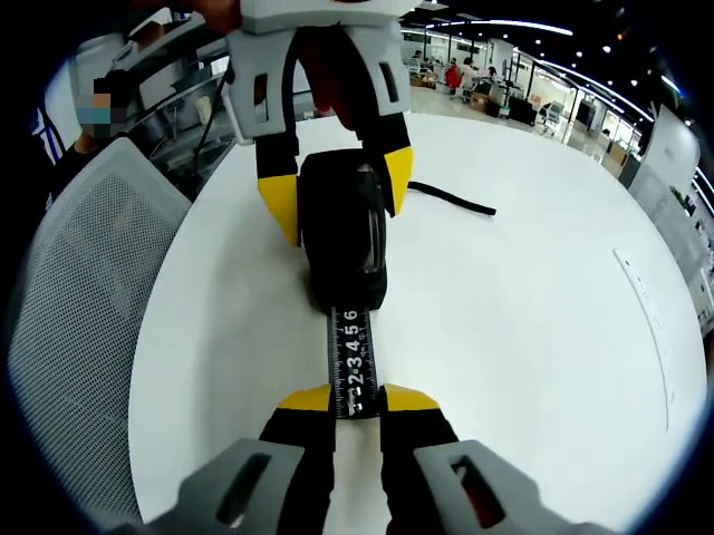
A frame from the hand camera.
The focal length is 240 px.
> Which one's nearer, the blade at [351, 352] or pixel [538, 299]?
The blade at [351, 352].
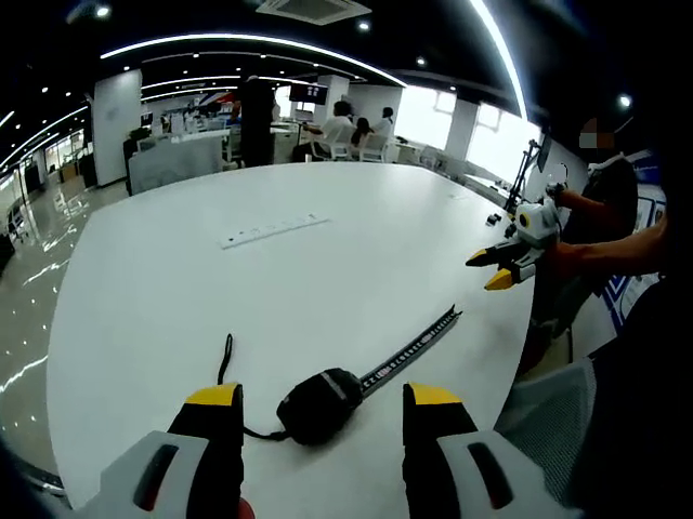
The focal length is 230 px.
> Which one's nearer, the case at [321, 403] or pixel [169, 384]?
The case at [321, 403].
